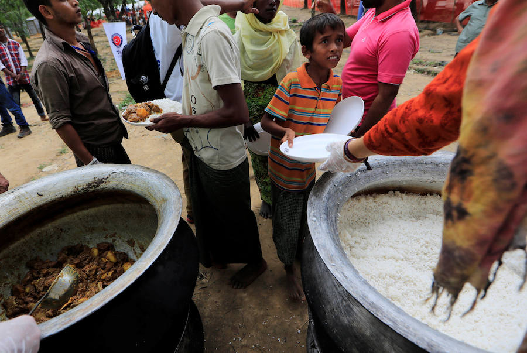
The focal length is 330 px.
(1) In the real world, how wide is the white latex glove at column 338, row 160? Reply in plain English.
Solution: Best guess: 10.6 cm.
(2) how far the white latex glove at column 338, row 160 from the white plastic plate at column 311, row 147
Reply in plain English.
Solution: Around 19.7 cm.
(3) How long is the plate of rice and curry at column 149, row 111 at its longest point? Reply in plain English.
Solution: Approximately 26.7 cm.
(4) How big is the white plastic plate at column 311, row 147 along its longest side? Reply in plain English.
Solution: That's around 24.8 cm.
(5) how far is the plate of rice and curry at column 149, row 111 from the metal ladle at column 60, row 290 in real life
Reply in plain English.
Solution: About 77.3 cm, straight-line.
(6) How long is the black backpack, measured along its longest visible side? Reply in plain English.
Solution: 39.8 cm, roughly.
